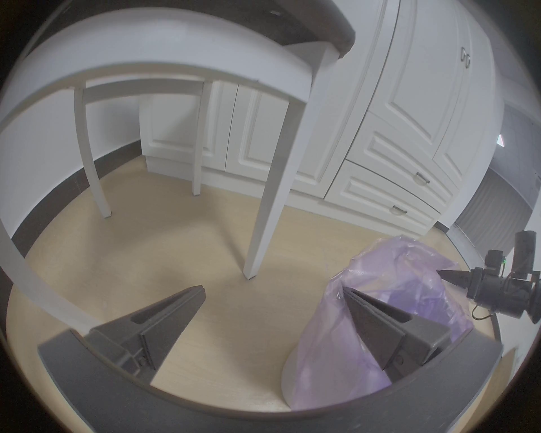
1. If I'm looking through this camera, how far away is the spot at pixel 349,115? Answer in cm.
around 36.5 cm
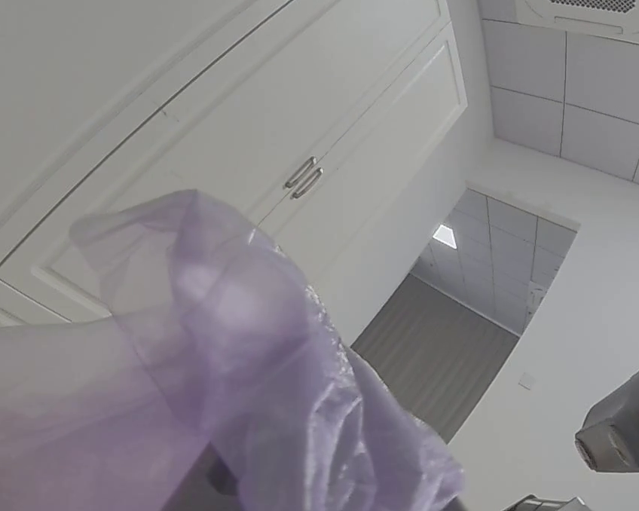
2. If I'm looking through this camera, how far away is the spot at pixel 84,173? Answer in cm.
around 61.8 cm
